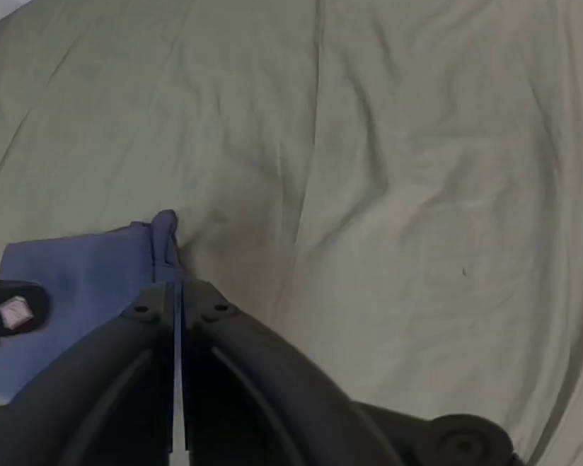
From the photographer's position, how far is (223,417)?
88 mm

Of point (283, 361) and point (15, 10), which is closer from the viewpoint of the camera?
point (283, 361)

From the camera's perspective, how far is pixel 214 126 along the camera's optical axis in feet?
1.37

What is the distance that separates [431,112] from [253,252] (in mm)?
204

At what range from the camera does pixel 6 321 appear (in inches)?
8.25

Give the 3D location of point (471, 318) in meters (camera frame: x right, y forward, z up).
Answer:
(0.131, 0.279, -0.066)

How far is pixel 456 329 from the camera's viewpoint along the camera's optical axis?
0.28 meters

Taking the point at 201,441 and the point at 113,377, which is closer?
the point at 113,377

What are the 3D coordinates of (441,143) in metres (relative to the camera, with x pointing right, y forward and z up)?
(0.134, 0.339, 0.069)

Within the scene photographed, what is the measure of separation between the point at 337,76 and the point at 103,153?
293 mm

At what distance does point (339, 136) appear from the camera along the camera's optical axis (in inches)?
14.55

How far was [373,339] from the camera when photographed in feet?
0.96

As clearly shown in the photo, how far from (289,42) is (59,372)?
1.502 feet

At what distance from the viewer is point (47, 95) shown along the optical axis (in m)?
0.56

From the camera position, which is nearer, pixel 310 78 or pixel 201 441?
pixel 201 441

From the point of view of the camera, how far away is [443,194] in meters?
0.32

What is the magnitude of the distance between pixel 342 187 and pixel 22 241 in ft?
1.24

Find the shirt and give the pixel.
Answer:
(73, 276)
